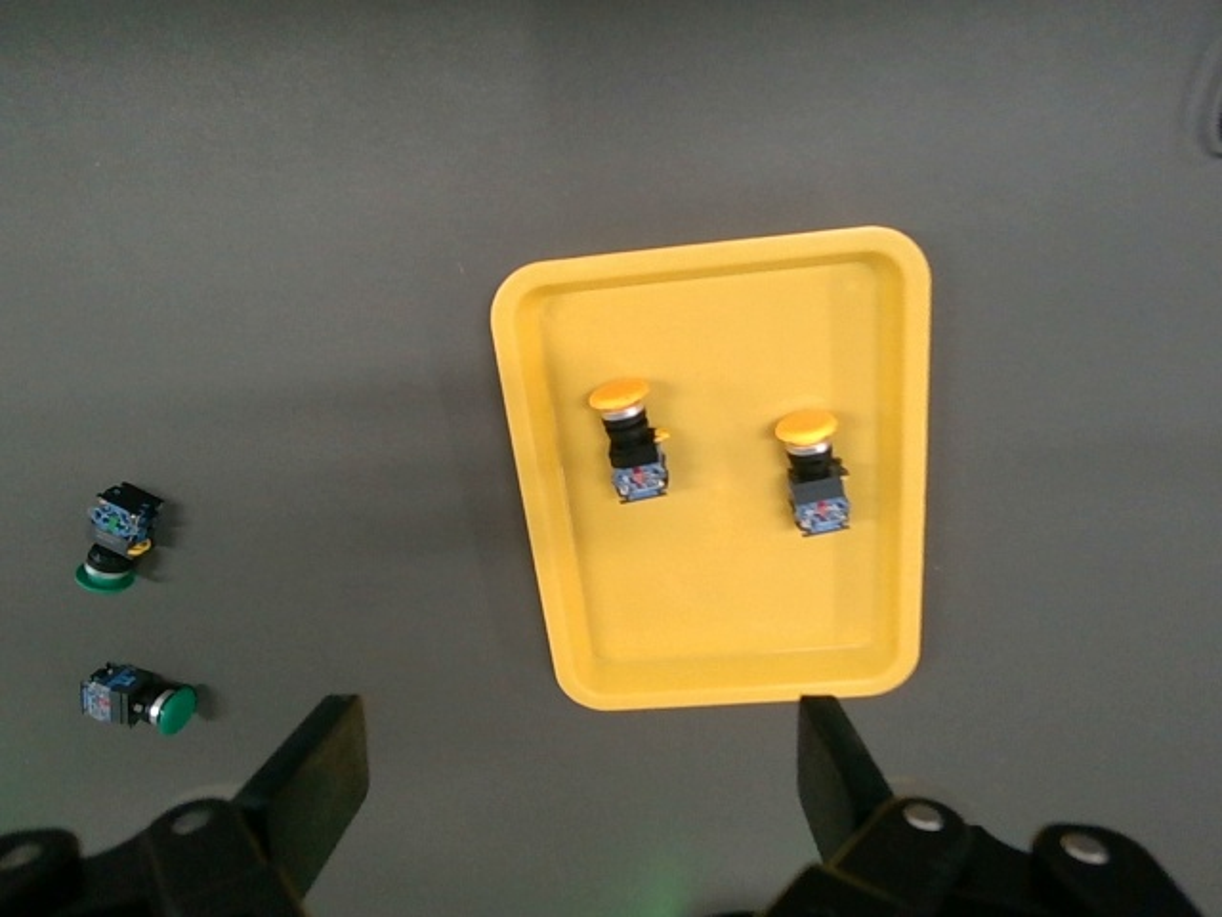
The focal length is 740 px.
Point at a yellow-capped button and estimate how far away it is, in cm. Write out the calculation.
Position in the image: (804, 428)
Edge pixels: (776, 427), (835, 427)
Size in pixels = 835 - 776 = 59 px
Actual size ≈ 3.8 cm
Distance = focal length * actual size / size in pixels = 740 * 3.8 / 59 = 47.7 cm
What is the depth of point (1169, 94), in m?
0.415
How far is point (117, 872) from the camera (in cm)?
10.2
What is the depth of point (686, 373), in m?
0.492
